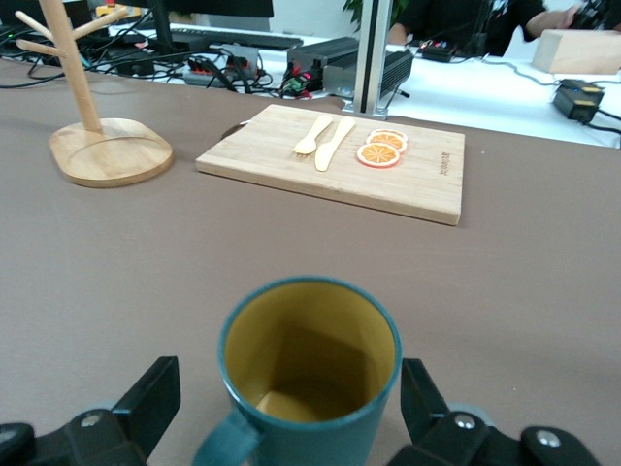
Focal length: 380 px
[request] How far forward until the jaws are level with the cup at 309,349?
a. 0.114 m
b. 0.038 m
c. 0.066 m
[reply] c
